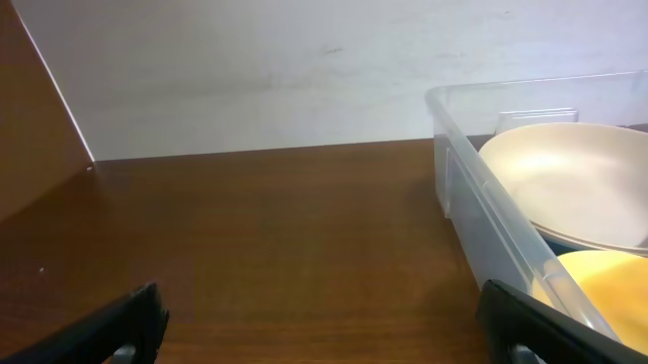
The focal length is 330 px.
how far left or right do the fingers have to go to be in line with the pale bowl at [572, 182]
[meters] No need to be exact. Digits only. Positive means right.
0.29
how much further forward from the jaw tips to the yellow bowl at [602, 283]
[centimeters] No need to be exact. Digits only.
10
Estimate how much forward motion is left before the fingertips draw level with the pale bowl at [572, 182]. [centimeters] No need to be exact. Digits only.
27
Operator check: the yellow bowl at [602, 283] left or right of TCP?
right
